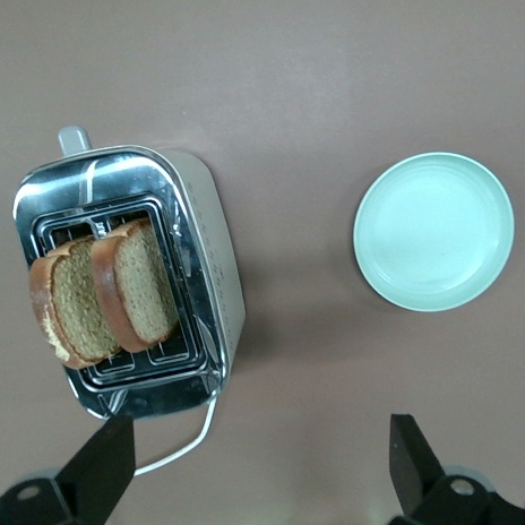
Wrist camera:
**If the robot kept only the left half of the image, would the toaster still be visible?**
yes

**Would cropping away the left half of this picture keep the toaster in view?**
no

